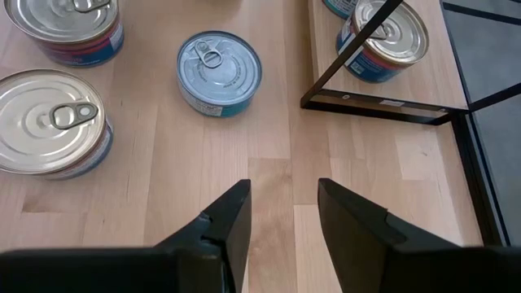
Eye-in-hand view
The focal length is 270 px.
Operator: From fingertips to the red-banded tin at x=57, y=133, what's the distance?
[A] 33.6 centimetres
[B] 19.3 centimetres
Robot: [B]
